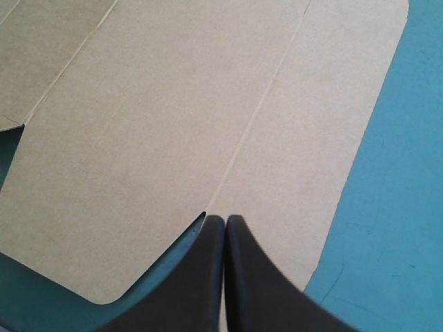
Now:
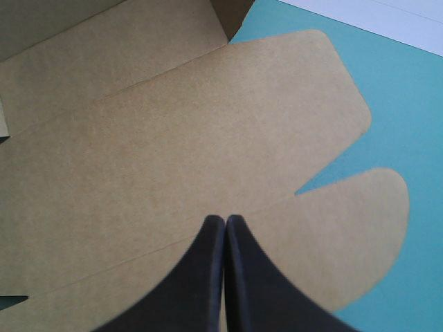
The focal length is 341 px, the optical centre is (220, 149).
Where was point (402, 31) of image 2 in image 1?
out of view
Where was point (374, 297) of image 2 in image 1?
out of view
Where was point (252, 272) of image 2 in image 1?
on the gripper
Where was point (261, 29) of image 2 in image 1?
out of view
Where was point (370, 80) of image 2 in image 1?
out of view
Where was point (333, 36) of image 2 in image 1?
out of view
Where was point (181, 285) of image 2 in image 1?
on the gripper
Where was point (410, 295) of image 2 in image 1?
out of view
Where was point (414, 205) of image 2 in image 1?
out of view
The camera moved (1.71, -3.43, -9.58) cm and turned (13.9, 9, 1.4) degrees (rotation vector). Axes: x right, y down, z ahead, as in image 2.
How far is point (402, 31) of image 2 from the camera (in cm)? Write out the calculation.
Match in image 1: out of view, so can't triangulate
Depth by eye ≈ 69.9 cm
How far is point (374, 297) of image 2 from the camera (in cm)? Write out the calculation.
Match in image 1: out of view, so can't triangulate
Depth by eye ≈ 40.2 cm
